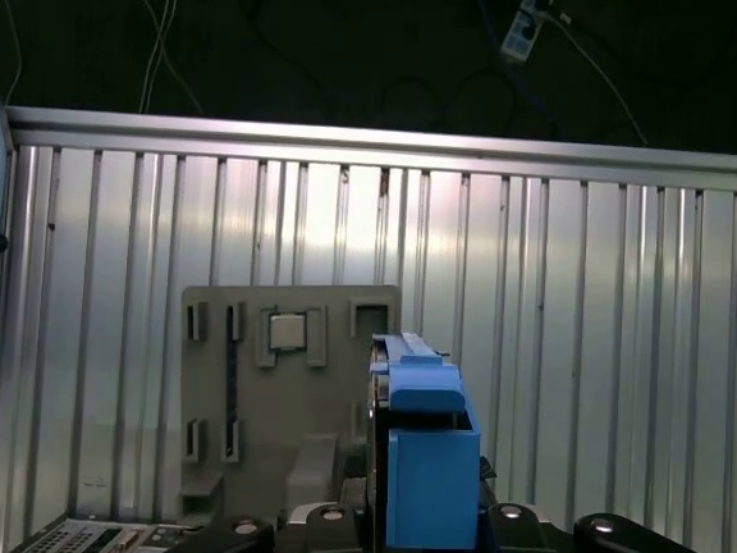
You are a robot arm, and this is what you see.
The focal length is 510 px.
1. Give the range difference of point column 375, row 5 relative to point column 301, row 396. Use inches. Just the number.
34.5
2. From the camera's point of view, which is nearer: point column 735, row 548 or the point at column 421, row 446?
point at column 421, row 446
3. I'd like to know the distance between the small chip at column 287, row 333 and point column 735, row 548. Use inches. Just the number.
19.3
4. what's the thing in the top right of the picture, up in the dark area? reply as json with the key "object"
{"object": "power strip"}
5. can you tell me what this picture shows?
a robot gripper holding a blue object over a ribbed silver metal surface, with a grey plastic fixture lying on it and a dark floor with cables beyond.
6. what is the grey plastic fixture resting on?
the ribbed metal surface
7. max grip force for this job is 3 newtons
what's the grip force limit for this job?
the grip force limit is 3 newtons.
